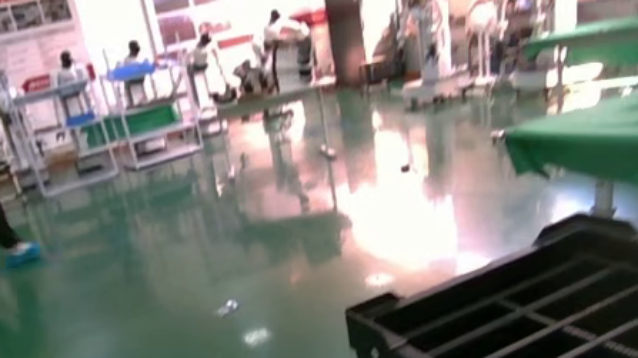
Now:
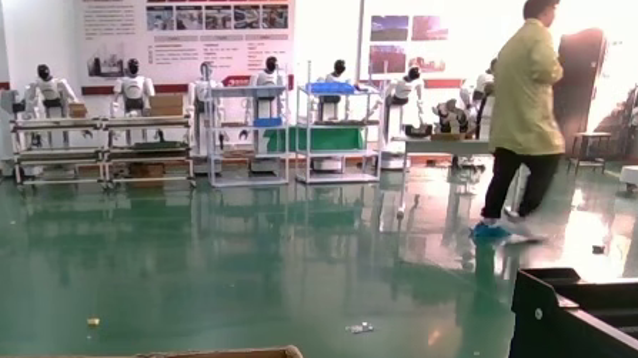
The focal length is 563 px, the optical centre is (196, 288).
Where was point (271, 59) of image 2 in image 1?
[65, 53]
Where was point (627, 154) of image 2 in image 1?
[403, 71]
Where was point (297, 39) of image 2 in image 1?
[85, 27]
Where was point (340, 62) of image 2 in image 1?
[133, 42]
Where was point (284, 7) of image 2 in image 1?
out of view
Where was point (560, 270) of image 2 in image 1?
[381, 296]
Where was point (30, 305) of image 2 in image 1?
out of view
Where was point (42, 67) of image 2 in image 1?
out of view
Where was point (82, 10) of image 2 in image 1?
out of view
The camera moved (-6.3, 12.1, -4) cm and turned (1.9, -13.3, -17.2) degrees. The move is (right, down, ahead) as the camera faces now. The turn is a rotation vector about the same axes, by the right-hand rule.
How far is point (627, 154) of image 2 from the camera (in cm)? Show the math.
Same point in image 1: (403, 71)
Lens distortion: too large to triangulate
Depth by eye ≈ 546.3 cm
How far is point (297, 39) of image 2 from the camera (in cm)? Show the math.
Same point in image 1: (85, 27)
Lens distortion: small
Without the rotation = (85, 27) rotated by (-1.9, 13.3, 17.2) degrees = (293, 48)
Parallax in y = 48 − 39 = 9 px, too small to triangulate
Depth by eye ≈ 633.0 cm
